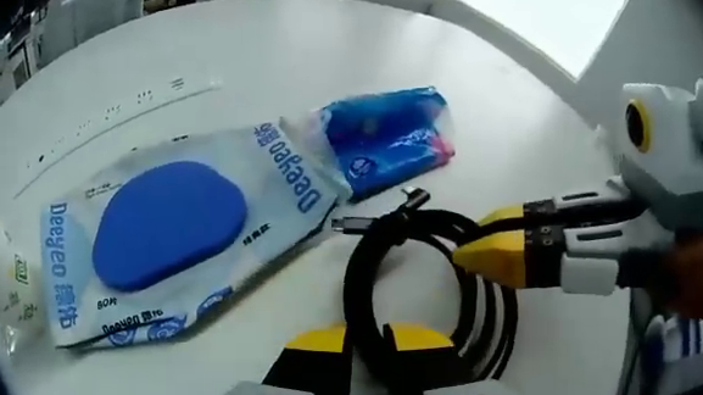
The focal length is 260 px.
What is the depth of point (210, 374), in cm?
8.9
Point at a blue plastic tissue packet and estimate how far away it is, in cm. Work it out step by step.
Location: (385, 139)
Opposite edges: (375, 94), (409, 178)
Apparent size = √((409 − 375)² + (178 − 94)²) = 91 px
Physical size ≈ 7.5 cm
Depth = focal length × physical size / apparent size = 260 × 7.5 / 91 = 21.4 cm
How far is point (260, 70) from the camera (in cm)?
26.2
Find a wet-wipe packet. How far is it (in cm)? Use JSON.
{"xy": [290, 200], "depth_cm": 15.9}
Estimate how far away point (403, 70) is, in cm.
37.1
